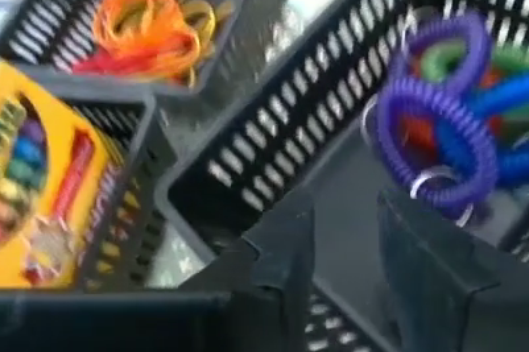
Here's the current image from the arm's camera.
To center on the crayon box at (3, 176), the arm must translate left.
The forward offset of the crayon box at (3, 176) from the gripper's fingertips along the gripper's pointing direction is 0.03 m.
